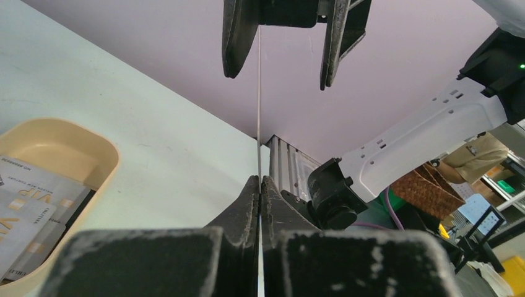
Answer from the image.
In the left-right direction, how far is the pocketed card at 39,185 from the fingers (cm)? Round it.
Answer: left 22 cm
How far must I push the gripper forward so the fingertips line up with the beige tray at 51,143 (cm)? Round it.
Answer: 12 cm
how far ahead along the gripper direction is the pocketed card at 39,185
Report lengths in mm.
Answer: 58 mm
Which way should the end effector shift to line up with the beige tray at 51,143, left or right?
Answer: left
